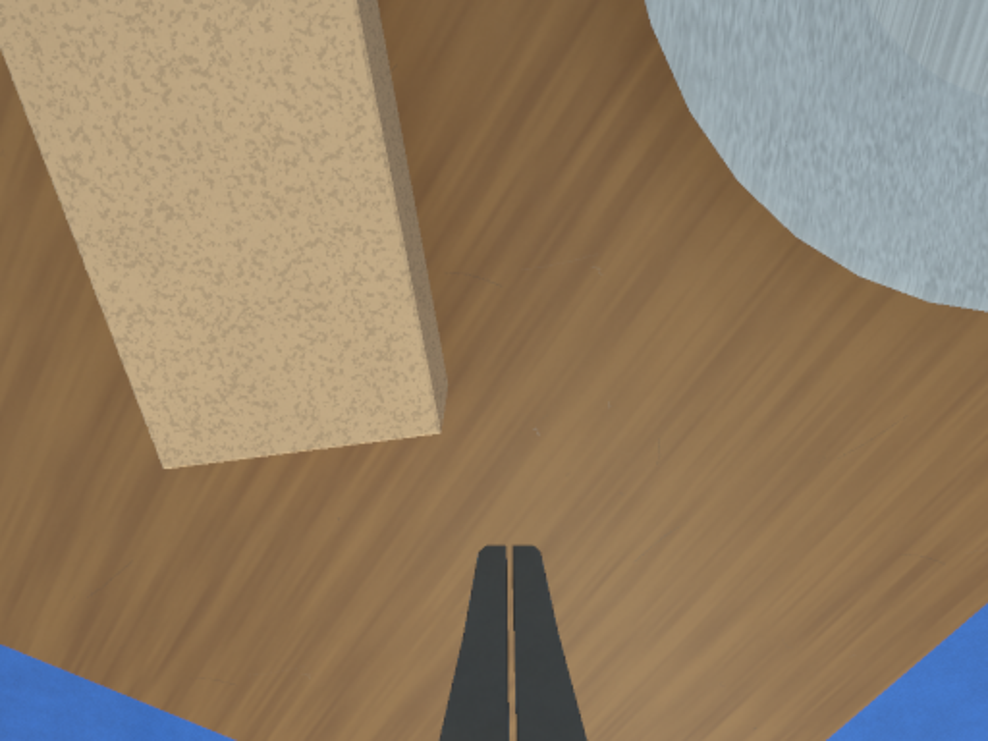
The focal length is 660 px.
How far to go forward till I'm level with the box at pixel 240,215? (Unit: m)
That'd be 0.064 metres.
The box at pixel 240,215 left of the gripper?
Yes.
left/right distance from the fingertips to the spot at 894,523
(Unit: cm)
Maybe 13.2 centimetres right.
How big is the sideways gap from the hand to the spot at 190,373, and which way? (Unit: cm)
I'd say 7.9 centimetres left.
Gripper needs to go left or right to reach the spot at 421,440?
It's left for the spot at 421,440.
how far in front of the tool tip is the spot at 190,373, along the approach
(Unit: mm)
62 millimetres.
